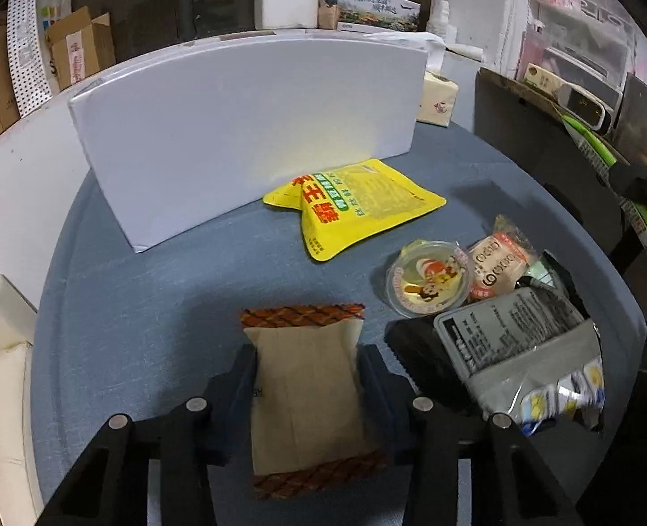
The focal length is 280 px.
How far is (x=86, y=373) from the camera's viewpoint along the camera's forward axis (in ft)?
0.34

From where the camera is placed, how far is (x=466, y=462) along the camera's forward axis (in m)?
0.09

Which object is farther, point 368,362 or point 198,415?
point 368,362

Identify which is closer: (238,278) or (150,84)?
(150,84)

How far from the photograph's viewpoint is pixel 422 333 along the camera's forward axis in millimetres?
120

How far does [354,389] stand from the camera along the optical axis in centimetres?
10.4

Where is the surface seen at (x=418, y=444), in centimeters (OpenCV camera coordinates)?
(2.7, 4.9, 6.1)

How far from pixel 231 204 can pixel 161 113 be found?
0.09m

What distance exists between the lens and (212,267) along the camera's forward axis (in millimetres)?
160

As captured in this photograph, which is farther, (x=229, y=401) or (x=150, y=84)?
(x=150, y=84)

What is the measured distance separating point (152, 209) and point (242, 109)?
0.09 m

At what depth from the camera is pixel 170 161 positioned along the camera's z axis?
140mm

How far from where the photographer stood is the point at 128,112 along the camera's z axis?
10.3 centimetres

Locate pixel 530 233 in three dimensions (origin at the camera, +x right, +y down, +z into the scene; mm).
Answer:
(199, -32, 210)

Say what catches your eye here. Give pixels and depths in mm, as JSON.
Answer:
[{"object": "tan packet", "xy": [309, 396], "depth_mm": 102}]

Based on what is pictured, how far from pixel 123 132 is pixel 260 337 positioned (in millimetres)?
133

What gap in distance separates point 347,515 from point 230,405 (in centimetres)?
7.3

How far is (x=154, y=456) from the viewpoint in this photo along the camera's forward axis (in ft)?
0.18
